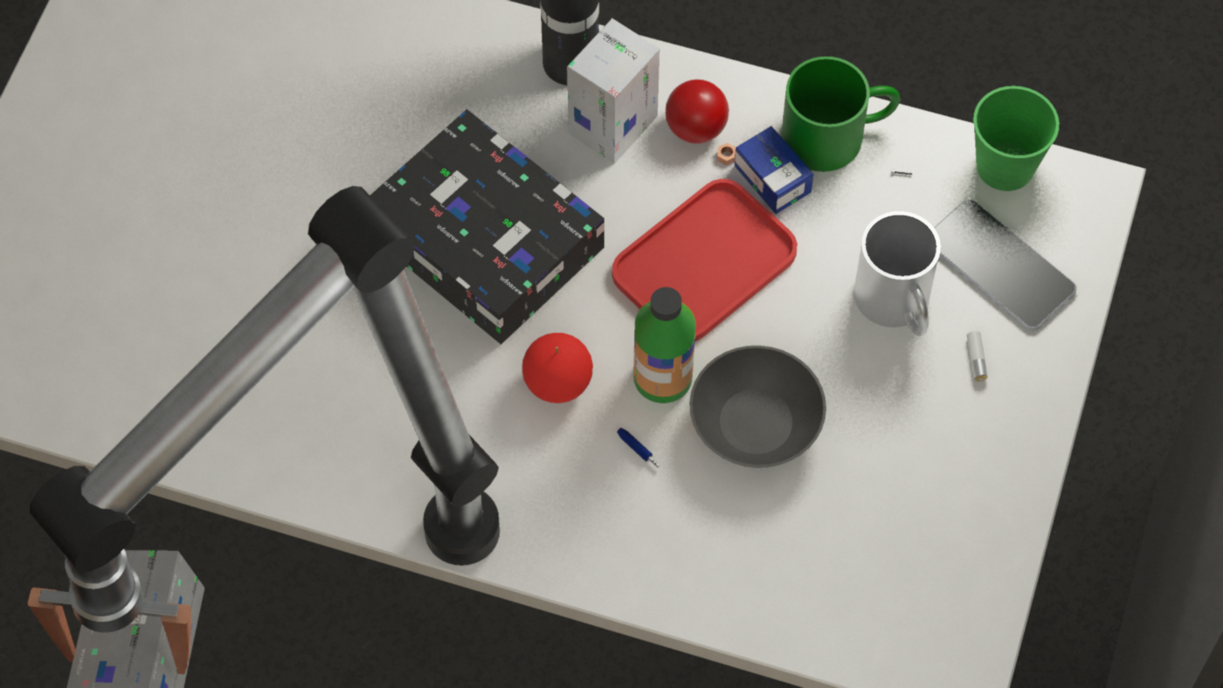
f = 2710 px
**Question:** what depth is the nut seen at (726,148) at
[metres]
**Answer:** 2.82 m

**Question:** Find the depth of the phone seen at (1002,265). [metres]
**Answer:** 2.75 m

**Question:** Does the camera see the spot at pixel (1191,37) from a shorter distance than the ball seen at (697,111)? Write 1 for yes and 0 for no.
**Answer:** 0

